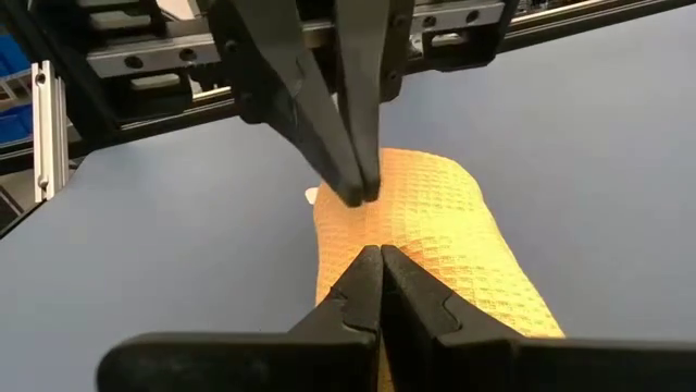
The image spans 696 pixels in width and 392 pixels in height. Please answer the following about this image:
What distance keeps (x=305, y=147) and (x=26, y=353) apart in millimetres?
143

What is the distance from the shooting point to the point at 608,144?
16.8cm

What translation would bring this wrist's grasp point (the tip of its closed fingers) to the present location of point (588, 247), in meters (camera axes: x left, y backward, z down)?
(-0.076, -0.016, -0.001)

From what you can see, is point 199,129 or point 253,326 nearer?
point 253,326

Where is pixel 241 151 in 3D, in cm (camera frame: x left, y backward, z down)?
(7.3, -24.0, -3.1)

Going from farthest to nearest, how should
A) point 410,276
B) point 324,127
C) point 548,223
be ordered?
point 548,223 → point 324,127 → point 410,276

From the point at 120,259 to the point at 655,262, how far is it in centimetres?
22.6

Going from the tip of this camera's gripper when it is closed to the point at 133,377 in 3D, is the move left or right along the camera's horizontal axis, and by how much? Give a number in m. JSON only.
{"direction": "left", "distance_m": 0.032}

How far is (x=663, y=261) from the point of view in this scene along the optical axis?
4.55 inches

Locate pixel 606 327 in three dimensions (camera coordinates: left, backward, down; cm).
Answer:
(-7.6, -10.3, 3.8)

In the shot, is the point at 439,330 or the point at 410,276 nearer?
the point at 439,330

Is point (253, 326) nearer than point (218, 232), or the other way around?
point (253, 326)

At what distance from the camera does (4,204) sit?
258mm

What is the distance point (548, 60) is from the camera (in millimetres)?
254

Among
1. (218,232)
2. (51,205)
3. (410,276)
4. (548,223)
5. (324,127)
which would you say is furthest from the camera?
(51,205)

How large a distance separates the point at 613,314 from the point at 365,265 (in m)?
0.081

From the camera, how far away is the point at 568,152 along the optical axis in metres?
0.169

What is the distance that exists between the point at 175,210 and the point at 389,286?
0.519 feet

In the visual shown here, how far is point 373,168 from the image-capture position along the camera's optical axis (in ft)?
0.369

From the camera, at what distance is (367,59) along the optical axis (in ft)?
0.374

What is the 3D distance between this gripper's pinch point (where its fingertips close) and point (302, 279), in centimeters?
4.6

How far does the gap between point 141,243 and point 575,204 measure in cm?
20.6

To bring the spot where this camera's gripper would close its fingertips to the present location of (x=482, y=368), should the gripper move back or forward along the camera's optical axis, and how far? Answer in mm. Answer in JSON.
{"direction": "back", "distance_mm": 65}

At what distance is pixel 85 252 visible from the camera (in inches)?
7.38

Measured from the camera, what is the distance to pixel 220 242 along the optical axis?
0.170 metres

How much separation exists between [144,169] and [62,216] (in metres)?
0.056

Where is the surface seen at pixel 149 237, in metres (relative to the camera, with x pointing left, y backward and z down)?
(0.105, -0.185, 0.021)
